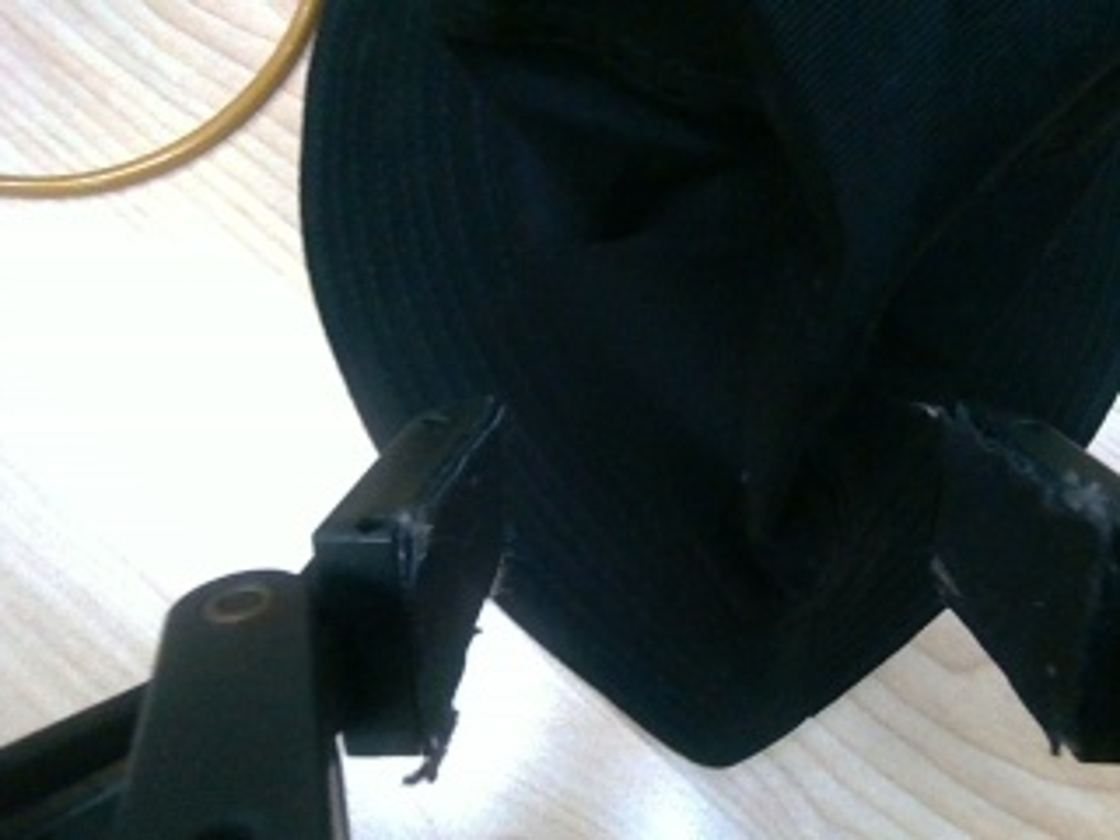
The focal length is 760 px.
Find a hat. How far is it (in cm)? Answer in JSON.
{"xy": [722, 225], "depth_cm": 19.5}
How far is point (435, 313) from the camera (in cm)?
20.3
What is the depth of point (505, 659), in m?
0.208
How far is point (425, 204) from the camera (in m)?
0.203
